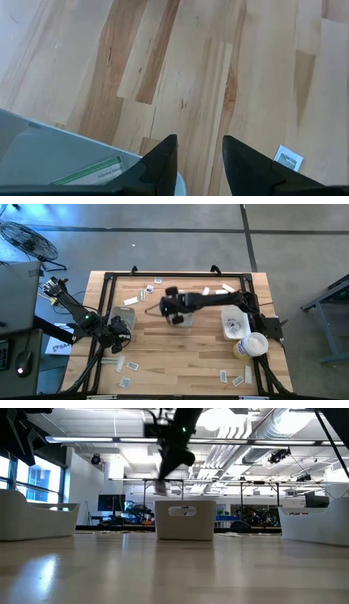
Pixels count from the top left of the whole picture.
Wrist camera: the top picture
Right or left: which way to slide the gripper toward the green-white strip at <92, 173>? left
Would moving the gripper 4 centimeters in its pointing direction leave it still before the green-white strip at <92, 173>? Yes
